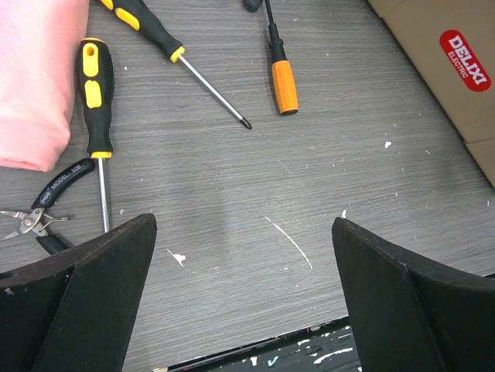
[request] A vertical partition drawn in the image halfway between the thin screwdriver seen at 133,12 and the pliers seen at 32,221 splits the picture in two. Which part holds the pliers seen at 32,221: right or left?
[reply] left
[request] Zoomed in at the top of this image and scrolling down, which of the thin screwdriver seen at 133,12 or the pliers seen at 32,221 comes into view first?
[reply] the thin screwdriver
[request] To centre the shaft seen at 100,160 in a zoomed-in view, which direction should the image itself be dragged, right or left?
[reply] right
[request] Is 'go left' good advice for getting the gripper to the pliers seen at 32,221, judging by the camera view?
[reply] yes
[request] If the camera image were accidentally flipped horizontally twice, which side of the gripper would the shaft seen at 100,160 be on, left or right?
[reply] left
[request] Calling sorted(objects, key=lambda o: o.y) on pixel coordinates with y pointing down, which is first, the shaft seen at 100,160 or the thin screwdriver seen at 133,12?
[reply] the thin screwdriver
